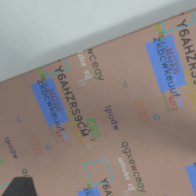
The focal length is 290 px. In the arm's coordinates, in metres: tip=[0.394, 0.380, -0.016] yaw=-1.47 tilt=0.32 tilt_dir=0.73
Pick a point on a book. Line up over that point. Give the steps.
Book: pixel (167, 133)
Where the gripper would land: (154, 155)
Error right in the picture ≈ 0.006 m
Error up in the picture ≈ 0.013 m
Picture right, in the arm's axes = (cos(yaw), sin(yaw)) = (cos(-1.47), sin(-1.47)) = (0.101, -0.995)
Picture up, in the arm's axes = (-sin(yaw), cos(yaw)) = (0.995, 0.101)
Move = error right × picture right + error up × picture up = 0.006 × (0.101, -0.995) + 0.013 × (0.995, 0.101) = (0.014, -0.005) m
Target = tip + move = (0.394, 0.380) + (0.014, -0.005) = (0.408, 0.375) m
Length of the move = √(0.014² + (-0.005)²) = 0.015 m
Lined up already (within 0.02 m)? 0.015 < 0.02, so yes
